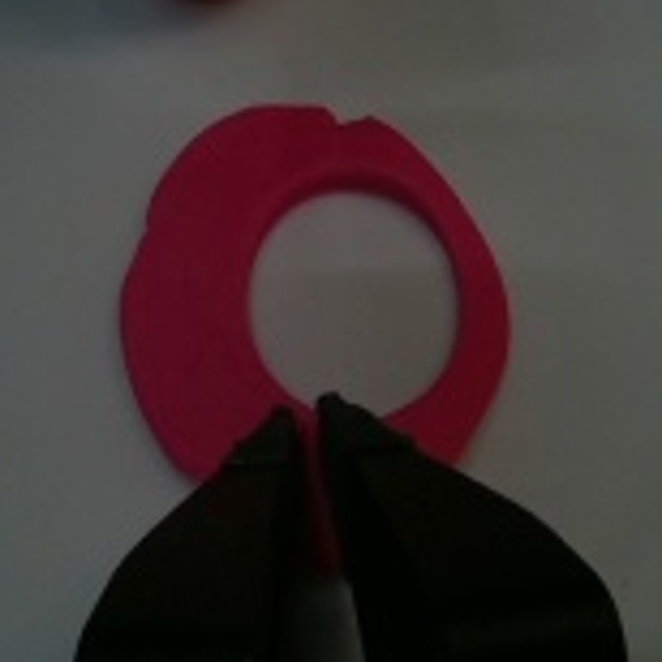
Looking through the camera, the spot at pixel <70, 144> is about 18.1 centimetres away.
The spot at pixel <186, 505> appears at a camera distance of 10.2 centimetres.
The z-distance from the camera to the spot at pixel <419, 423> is 15.1 centimetres.
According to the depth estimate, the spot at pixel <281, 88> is 19.4 centimetres from the camera.
